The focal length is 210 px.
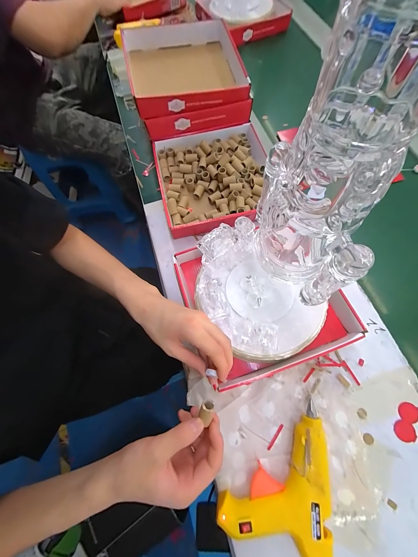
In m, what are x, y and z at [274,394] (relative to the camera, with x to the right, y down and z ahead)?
(0.101, 0.180, 0.320)

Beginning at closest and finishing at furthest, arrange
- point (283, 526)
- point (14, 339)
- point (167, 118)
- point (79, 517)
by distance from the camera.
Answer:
point (79, 517) < point (283, 526) < point (14, 339) < point (167, 118)

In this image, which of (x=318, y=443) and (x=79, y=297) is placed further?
(x=79, y=297)

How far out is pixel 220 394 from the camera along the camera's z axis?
32.9 centimetres

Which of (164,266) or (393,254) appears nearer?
(164,266)

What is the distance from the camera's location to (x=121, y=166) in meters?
0.773

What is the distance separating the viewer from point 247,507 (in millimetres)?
260

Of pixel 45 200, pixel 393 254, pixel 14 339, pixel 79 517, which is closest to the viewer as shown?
pixel 79 517

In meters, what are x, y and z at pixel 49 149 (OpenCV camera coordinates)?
(-0.622, -0.502, 0.807)

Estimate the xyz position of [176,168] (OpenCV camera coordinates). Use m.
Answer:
(-0.072, -0.246, 0.464)

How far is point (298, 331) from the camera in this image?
0.306 meters

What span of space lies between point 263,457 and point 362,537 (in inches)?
5.76

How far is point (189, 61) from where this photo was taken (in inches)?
19.01

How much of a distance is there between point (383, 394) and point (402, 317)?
10.71 inches

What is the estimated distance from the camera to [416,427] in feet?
1.002

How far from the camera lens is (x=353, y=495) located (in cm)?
28.0

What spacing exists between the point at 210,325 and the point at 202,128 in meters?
0.443

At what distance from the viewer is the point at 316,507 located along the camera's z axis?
25.6 centimetres

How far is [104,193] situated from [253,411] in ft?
3.990

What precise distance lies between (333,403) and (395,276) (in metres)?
0.377

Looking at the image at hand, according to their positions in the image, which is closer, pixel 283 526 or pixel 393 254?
pixel 283 526

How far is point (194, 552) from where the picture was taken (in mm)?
766

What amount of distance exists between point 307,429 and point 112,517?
2.591 ft
